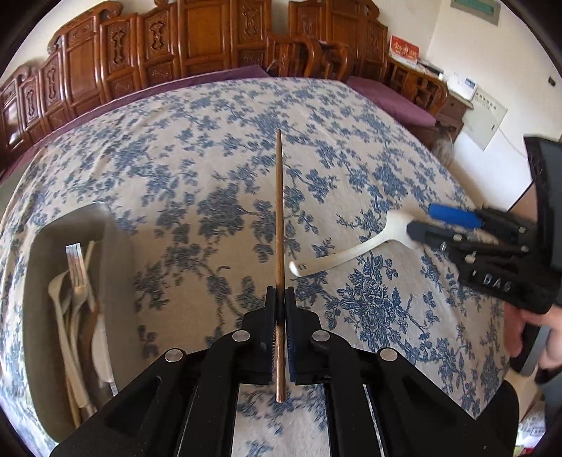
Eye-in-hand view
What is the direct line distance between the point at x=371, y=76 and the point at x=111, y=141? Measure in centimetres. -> 149.4 centimetres.
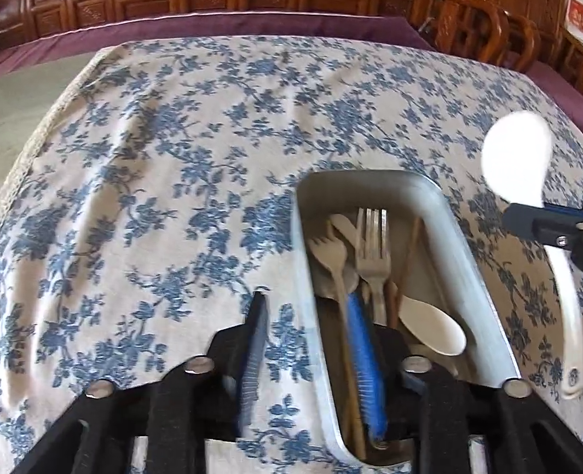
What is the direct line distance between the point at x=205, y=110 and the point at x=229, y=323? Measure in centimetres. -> 27.3 centimetres.
